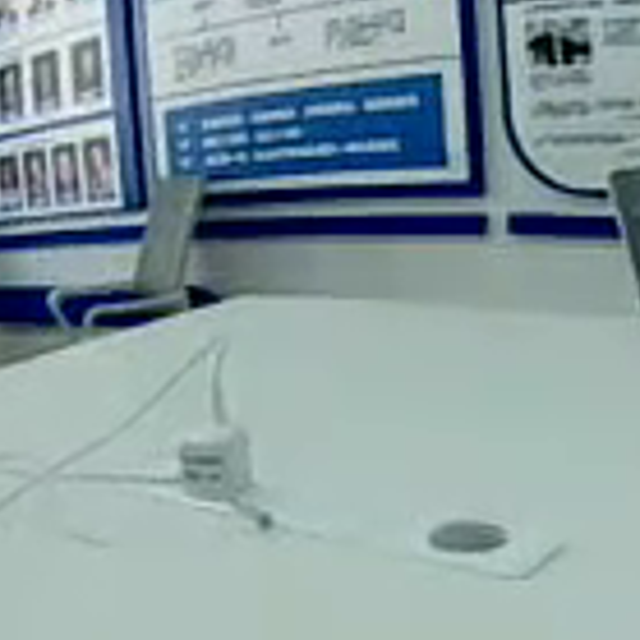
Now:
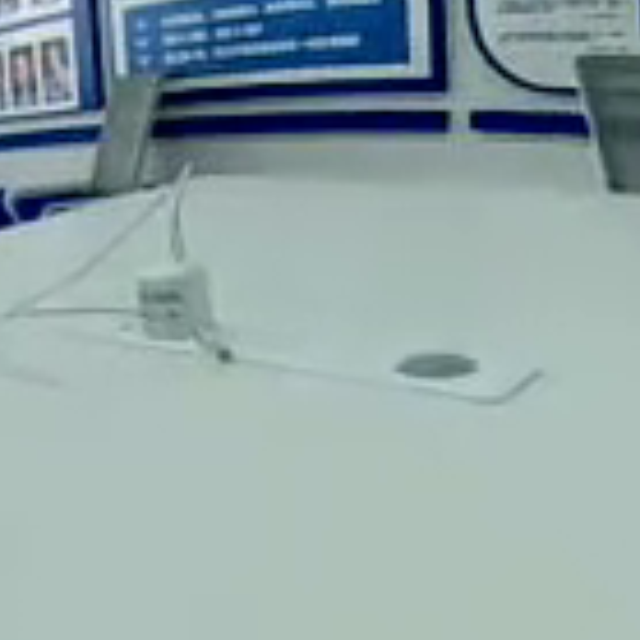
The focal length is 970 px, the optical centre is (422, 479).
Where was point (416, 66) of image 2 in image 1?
[454, 170]
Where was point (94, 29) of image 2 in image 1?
[136, 129]
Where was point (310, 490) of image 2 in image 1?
out of view
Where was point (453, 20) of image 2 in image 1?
[489, 123]
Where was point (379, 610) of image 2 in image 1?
out of view
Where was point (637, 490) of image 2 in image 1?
out of view
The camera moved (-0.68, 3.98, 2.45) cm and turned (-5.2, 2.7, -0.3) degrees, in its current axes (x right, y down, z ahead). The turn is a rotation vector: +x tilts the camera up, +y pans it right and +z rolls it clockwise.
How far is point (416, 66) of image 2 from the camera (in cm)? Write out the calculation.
In image 1: (454, 170)
Lens distortion: too large to triangulate
Estimated depth ≈ 230.0 cm
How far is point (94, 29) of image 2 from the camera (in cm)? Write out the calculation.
In image 1: (136, 129)
Lens distortion: too large to triangulate
Estimated depth ≈ 276.8 cm
